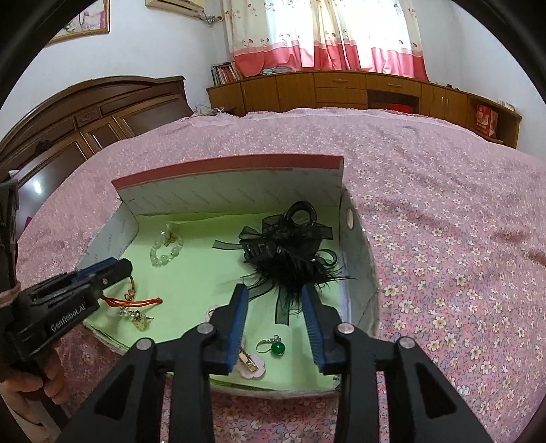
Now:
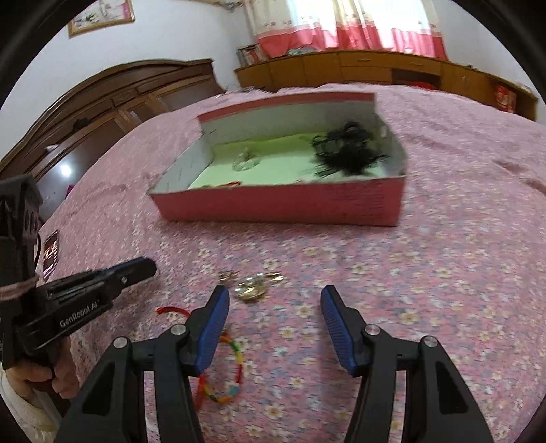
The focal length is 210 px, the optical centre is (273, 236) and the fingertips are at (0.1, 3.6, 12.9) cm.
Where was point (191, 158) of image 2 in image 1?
[109, 234]
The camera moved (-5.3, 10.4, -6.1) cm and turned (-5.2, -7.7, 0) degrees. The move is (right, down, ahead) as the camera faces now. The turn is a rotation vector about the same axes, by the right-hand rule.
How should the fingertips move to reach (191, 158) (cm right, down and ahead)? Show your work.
Same point in image 1: (109, 234)
Lens distortion: too large to triangulate
Depth ≈ 29.1 cm
Right of the camera ≈ -12.7 cm
Down from the camera ≈ -12.2 cm
From the fingertips = (right, down, depth) - fingertips = (-12.7, -12.2, 29.1) - (0.1, 3.6, 12.9) = (-12.8, -15.8, 16.2) cm
Would closing now pinch that exact spot? no
